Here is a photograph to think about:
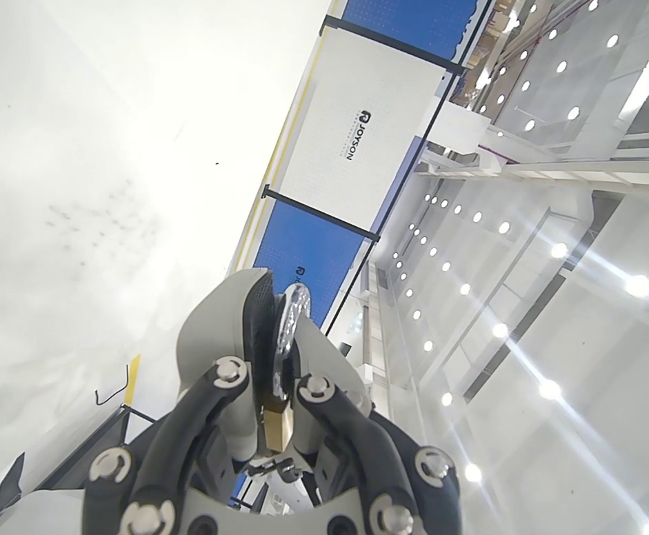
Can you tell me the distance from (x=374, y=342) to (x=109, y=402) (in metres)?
8.876

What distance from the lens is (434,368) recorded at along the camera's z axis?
928.7 centimetres

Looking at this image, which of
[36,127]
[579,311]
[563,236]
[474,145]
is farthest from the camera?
[474,145]

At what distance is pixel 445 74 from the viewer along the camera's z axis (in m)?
2.828

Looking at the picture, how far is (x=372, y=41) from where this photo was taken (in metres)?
2.822

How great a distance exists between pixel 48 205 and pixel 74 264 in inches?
2.28

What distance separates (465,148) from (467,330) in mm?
5009

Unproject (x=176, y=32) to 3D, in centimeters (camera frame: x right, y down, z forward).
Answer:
(-10.7, -17.2, 24.1)

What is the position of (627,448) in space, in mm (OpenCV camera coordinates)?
(5679, 3328, 6076)

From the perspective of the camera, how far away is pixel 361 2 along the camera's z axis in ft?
9.037

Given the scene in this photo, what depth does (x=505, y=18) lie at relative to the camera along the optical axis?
10.277m

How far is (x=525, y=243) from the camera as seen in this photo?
942.4 cm

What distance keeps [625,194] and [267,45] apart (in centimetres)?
1001.1

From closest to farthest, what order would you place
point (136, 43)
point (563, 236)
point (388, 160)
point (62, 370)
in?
1. point (136, 43)
2. point (62, 370)
3. point (388, 160)
4. point (563, 236)

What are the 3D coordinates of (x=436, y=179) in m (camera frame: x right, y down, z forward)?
(3.665, -2.878, 11.823)

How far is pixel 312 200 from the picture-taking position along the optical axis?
3394 mm

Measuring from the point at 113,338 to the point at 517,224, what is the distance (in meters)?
11.110

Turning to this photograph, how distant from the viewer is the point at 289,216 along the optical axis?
347.6cm

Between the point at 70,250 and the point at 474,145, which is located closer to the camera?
the point at 70,250

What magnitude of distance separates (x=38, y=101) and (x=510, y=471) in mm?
9369

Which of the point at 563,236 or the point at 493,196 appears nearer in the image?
the point at 563,236

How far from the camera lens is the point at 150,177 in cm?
27.9

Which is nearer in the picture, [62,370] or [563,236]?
[62,370]
